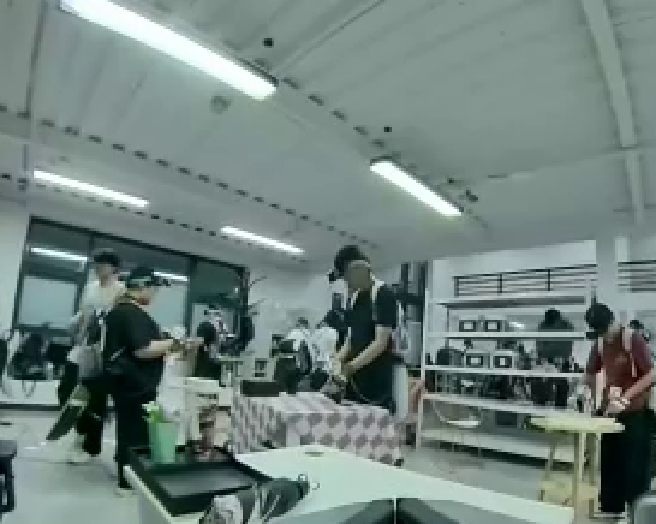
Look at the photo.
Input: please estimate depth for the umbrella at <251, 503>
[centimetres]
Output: 49.3 cm
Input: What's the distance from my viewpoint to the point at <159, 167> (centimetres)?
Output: 388.5 cm
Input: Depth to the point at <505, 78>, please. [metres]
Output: 2.127 m
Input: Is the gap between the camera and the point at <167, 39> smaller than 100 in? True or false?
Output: true
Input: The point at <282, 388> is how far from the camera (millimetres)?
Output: 2281 mm
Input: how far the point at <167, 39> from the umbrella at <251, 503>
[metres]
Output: 2.073 m
